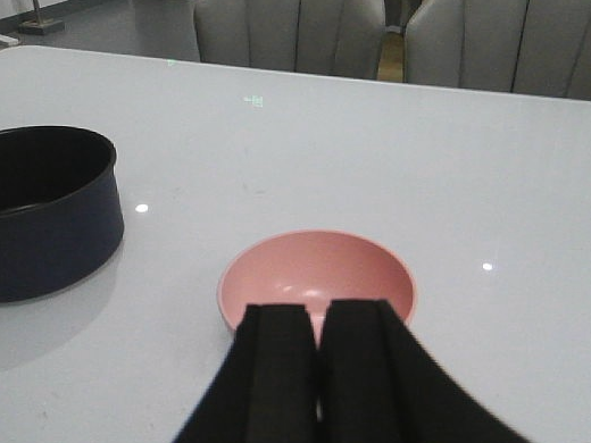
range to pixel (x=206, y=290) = 47 cm
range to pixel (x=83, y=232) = 46 cm
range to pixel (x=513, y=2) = 119 cm
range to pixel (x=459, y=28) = 120 cm
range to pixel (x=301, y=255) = 43 cm
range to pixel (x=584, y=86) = 113 cm
